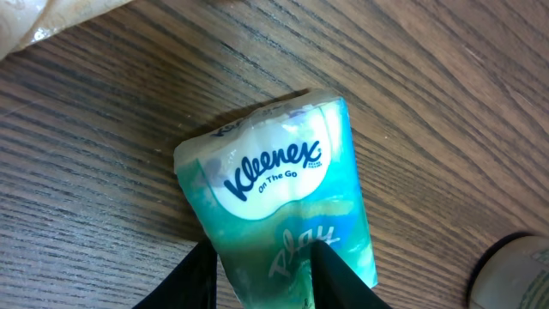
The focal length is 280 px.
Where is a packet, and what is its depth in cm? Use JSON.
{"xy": [266, 171], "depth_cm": 8.1}
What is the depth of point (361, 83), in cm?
10.6
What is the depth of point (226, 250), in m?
0.08
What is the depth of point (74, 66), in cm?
7.8
